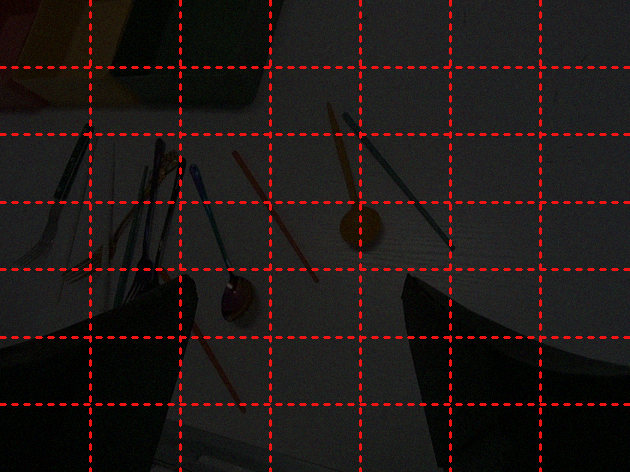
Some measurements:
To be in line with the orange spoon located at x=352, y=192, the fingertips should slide 4cm to the right.
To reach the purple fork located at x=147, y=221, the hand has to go left.
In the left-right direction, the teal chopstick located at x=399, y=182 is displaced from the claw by 9cm to the right.
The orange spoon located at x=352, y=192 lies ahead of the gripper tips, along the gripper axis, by 21cm.
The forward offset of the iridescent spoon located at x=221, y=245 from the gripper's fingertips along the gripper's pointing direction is 18cm.
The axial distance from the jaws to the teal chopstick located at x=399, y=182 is 21cm.
